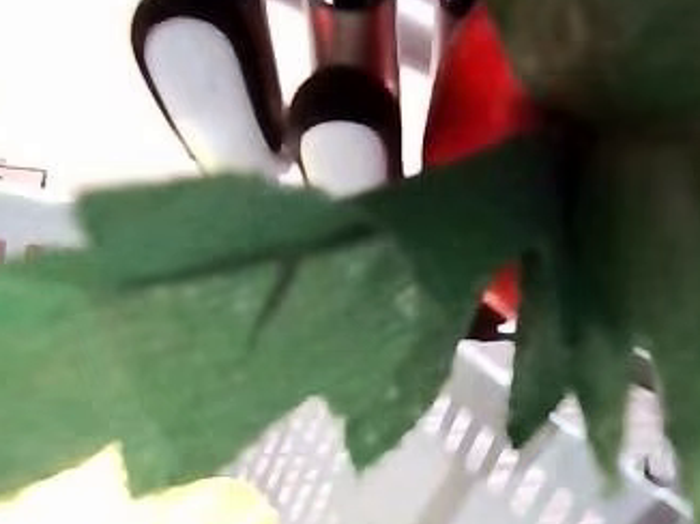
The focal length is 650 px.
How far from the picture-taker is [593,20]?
0.217 ft

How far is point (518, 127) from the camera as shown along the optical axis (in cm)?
9.4

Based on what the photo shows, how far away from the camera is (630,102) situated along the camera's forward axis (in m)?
0.068

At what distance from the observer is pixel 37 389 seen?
0.085m

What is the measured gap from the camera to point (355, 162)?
12.0cm

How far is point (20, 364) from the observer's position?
0.085 meters

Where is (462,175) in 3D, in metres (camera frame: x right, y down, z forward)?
(0.014, -0.011, 0.081)

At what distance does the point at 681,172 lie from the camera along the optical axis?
0.213 feet

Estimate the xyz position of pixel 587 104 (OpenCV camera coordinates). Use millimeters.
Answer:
(28, -19, 75)

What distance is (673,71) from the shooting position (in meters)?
0.061

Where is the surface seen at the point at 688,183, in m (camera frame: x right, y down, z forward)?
(0.035, -0.008, 0.064)

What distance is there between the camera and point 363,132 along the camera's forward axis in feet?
0.355

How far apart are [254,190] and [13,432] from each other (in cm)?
4.2
